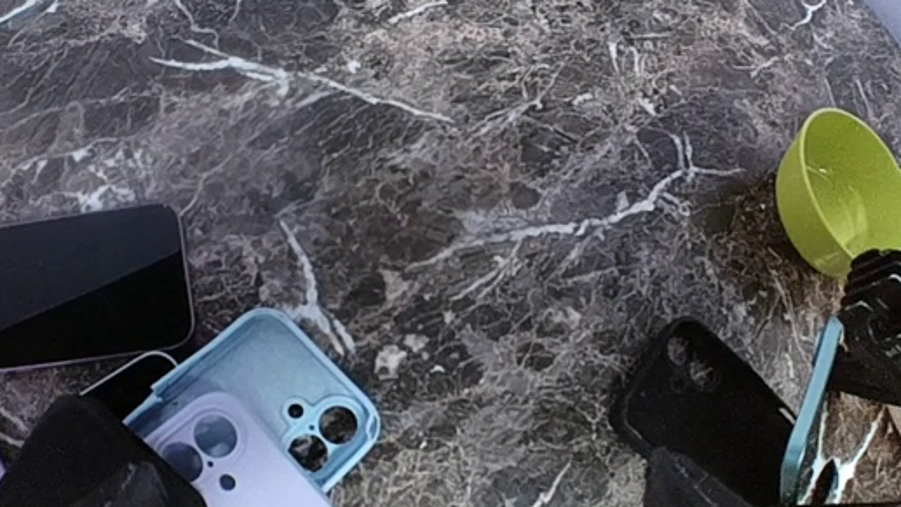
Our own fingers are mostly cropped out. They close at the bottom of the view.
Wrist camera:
Which way to the small lime green bowl near x=853, y=192 from the tool tip, left or right?
=> right
Advance the TCP 0.11 m along its approach direction: would it remain short of the small lime green bowl near x=853, y=192?
=> yes
